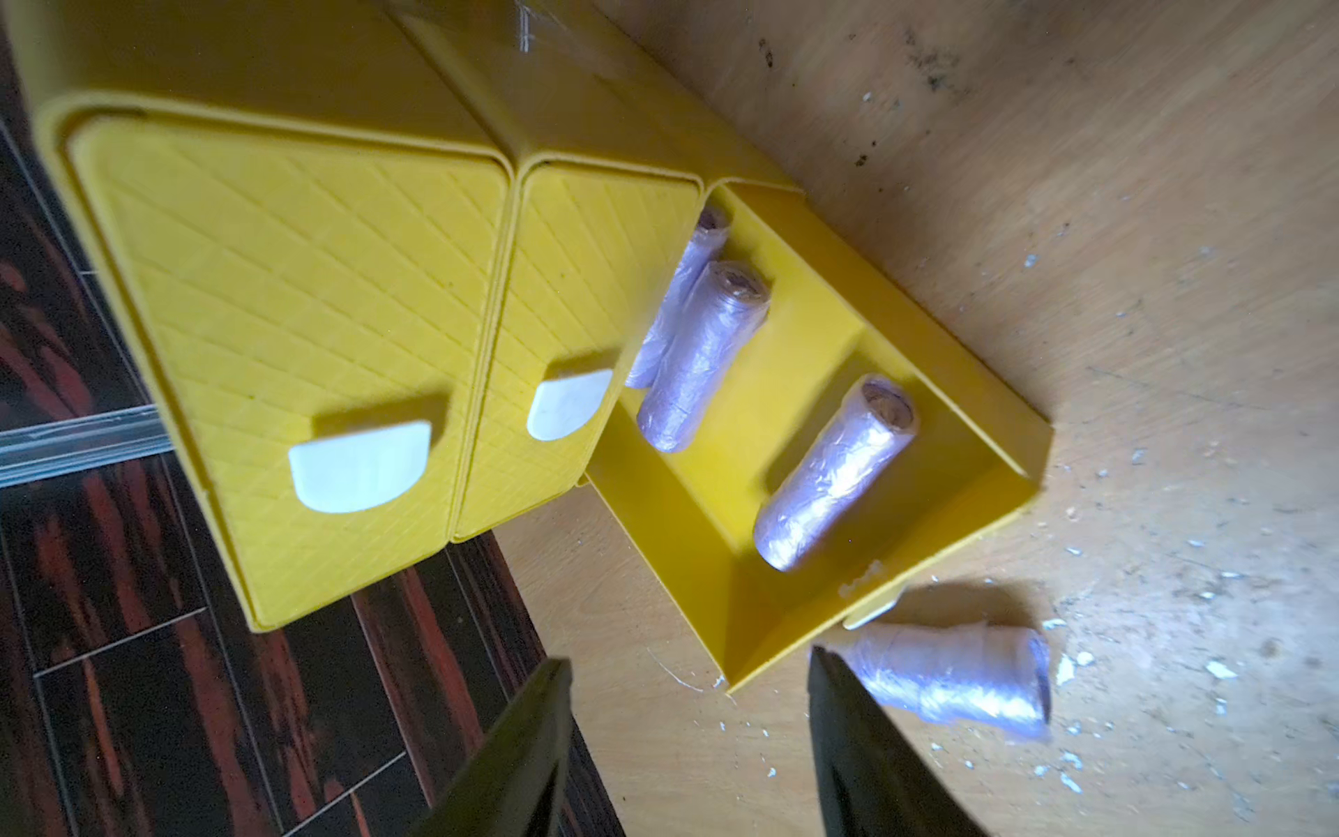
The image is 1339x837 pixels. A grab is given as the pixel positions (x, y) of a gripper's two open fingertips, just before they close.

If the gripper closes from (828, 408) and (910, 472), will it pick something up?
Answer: Yes

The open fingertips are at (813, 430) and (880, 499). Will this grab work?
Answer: Yes

